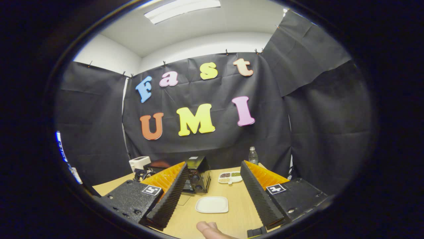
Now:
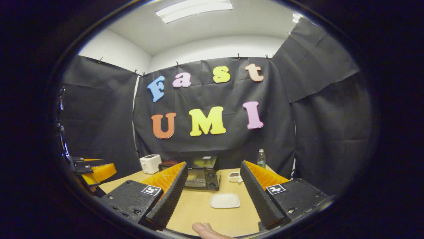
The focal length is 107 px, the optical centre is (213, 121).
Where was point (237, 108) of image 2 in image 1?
[226, 104]
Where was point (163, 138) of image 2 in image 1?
[152, 140]
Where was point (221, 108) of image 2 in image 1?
[209, 105]
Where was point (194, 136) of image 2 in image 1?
[182, 136]
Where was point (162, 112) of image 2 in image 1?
[150, 112]
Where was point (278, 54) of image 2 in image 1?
[267, 48]
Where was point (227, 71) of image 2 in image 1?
[214, 67]
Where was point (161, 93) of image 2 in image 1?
[149, 94]
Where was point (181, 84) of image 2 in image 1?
[168, 83]
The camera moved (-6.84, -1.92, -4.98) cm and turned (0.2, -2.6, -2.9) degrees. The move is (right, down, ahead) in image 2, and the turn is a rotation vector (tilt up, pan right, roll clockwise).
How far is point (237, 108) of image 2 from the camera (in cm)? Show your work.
Same point in image 1: (226, 104)
Lens distortion: small
Without the rotation = (226, 104) rotated by (-0.2, 2.6, 2.9) degrees = (232, 105)
Parallax in x = 232 - 237 = -5 px, too small to triangulate
Estimated depth ≈ 105.5 cm
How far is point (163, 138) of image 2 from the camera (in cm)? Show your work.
Same point in image 1: (152, 140)
Lens distortion: too large to triangulate
Estimated depth ≈ 106.8 cm
